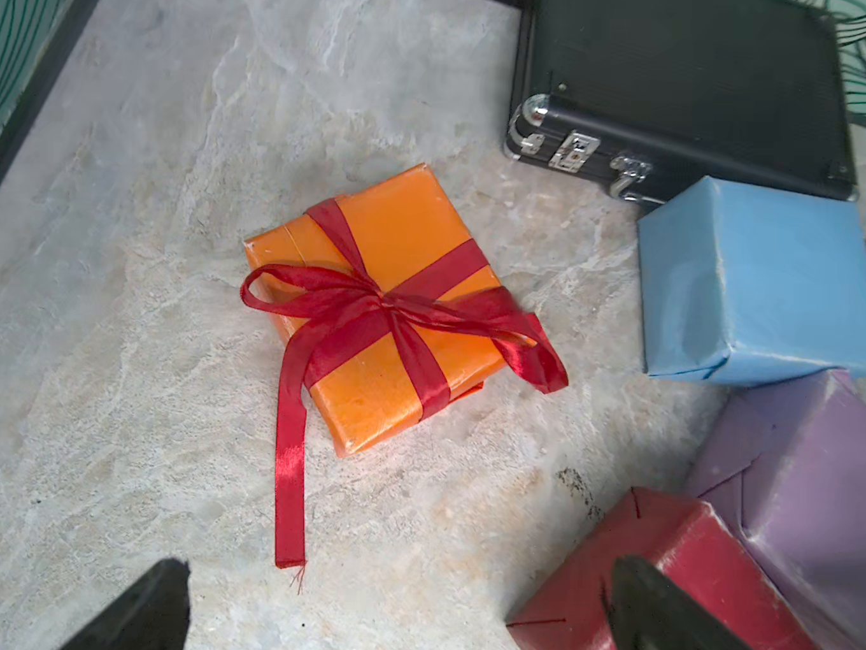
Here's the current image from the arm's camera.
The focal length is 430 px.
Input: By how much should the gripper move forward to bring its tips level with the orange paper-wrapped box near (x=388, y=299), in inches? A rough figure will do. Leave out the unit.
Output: 7
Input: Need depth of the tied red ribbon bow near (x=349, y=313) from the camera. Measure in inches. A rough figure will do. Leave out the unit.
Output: 10
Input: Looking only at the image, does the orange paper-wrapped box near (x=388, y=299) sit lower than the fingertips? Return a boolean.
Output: False
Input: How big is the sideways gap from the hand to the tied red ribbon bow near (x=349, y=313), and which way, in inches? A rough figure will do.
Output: left 1
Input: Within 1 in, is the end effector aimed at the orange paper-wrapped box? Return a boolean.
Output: True
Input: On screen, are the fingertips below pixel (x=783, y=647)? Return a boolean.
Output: False
